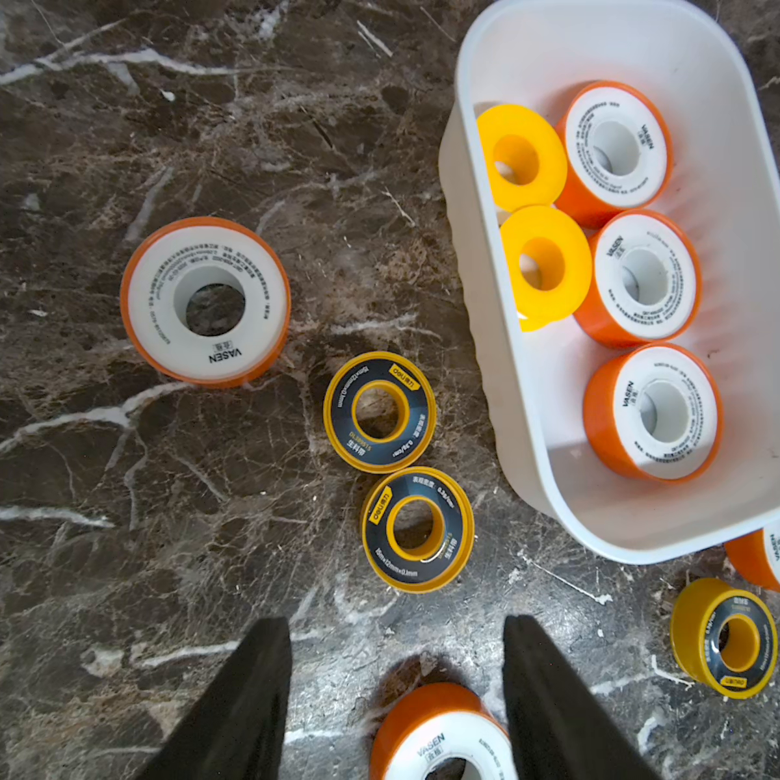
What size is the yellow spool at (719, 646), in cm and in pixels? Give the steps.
Actual size ≈ 5.3 cm
Opposite edges: (702, 681), (747, 591)
Apparent size = √((747 - 702)² + (681 - 591)²) = 101 px
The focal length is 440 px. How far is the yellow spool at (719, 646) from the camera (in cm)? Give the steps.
Distance = focal length × actual size / apparent size = 440 × 5.3 / 101 = 23.1 cm
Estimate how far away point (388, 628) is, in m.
0.222
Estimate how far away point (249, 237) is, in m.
0.204
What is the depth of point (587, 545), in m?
0.177
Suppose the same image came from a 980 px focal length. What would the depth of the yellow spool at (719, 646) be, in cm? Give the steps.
Distance = focal length × actual size / apparent size = 980 × 5.3 / 101 = 51.4 cm
